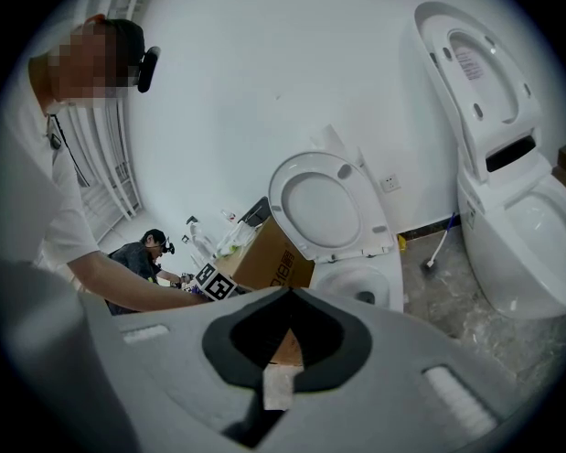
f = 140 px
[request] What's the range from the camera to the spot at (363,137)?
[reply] around 44.7 cm
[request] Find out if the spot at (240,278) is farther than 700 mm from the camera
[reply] no
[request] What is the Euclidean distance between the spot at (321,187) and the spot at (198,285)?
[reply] around 40.1 cm
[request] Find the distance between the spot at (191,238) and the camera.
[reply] around 121.9 cm
